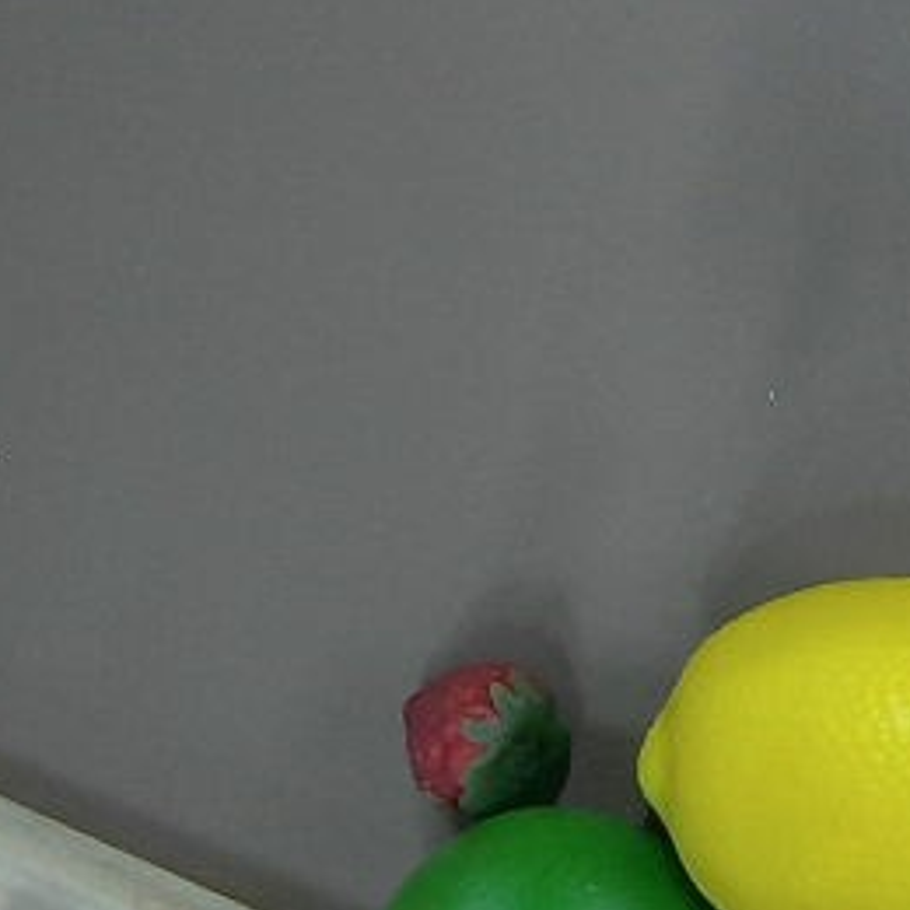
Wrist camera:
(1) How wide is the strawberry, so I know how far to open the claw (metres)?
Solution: 0.031 m
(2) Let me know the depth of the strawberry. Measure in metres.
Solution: 0.324 m
